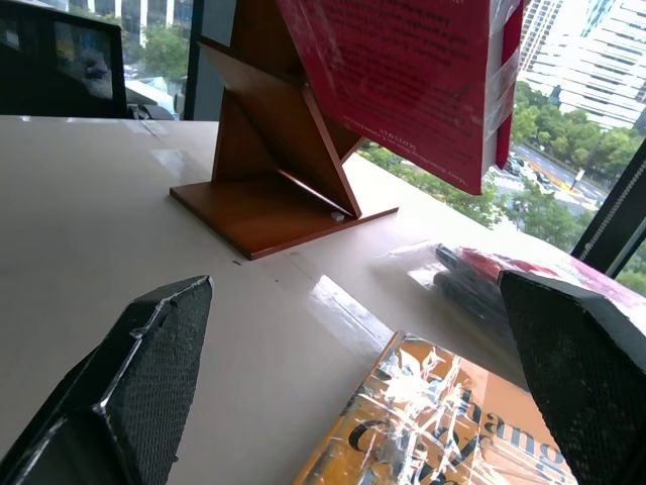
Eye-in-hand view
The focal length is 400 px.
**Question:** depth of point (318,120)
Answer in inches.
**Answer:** 13.6

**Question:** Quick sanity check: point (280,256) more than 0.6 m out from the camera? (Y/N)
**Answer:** N

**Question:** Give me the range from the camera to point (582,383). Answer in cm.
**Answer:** 7.0

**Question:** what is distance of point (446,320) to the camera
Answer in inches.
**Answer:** 15.4

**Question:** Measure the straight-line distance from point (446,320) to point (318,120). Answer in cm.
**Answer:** 22.7

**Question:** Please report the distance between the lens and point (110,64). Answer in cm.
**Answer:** 85.7

